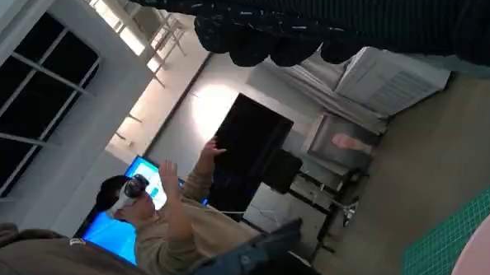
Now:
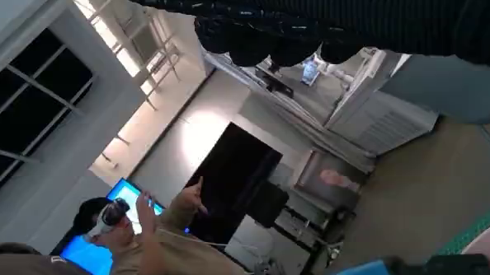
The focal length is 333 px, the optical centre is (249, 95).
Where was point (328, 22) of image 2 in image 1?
on the gripper
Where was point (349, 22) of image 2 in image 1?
on the gripper
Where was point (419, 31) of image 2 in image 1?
on the gripper
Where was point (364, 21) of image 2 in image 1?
on the gripper
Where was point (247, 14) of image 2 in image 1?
on the gripper
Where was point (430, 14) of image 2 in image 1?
on the gripper
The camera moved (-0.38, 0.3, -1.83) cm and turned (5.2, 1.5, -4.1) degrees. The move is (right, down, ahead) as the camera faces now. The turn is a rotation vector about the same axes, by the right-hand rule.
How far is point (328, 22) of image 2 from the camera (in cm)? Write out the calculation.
In image 1: it moves with the camera, so can't triangulate
Depth by eye ≈ 7.3 cm
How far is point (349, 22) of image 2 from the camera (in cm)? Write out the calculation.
In image 1: it moves with the camera, so can't triangulate
Depth by eye ≈ 7.1 cm
